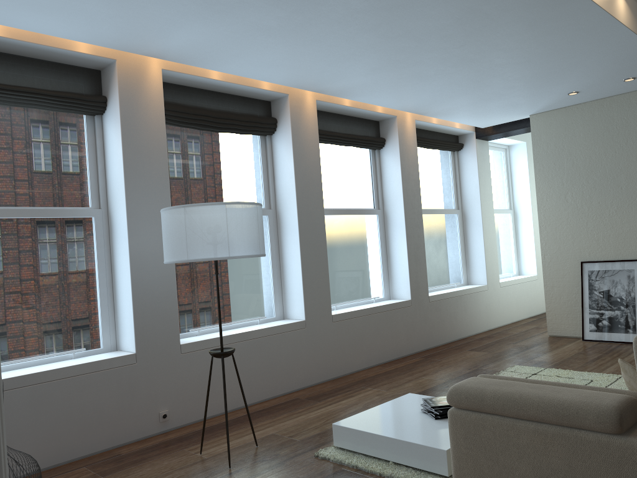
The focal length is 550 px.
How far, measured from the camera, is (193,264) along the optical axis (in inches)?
202

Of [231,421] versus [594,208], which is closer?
[231,421]

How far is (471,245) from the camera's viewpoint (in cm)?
849

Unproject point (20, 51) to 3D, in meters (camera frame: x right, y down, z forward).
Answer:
(-2.19, -1.38, 4.06)

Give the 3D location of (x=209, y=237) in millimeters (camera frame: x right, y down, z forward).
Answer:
(-694, -10, 3506)

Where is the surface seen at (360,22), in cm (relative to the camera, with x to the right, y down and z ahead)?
(30, -157, 400)

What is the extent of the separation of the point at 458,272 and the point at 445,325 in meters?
1.25

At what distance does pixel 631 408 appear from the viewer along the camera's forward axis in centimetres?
214

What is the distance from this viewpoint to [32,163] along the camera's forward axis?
4.24m

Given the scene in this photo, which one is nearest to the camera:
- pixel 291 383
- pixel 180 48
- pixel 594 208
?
pixel 180 48

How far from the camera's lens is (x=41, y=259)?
13.8 ft

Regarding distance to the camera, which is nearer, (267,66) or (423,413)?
(423,413)

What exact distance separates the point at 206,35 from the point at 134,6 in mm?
633

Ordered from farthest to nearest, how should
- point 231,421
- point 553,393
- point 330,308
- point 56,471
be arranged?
point 330,308, point 231,421, point 56,471, point 553,393

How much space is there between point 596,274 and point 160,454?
5.60 metres

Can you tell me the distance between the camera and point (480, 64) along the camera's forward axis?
5.16m

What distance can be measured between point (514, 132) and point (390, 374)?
432 centimetres

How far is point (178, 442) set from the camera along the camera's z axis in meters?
4.19

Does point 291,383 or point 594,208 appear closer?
point 291,383

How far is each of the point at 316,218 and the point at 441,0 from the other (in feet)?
8.74

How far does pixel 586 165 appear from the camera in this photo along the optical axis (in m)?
6.99

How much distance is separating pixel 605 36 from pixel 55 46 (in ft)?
14.5

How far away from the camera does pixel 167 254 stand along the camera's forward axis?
3.65 metres
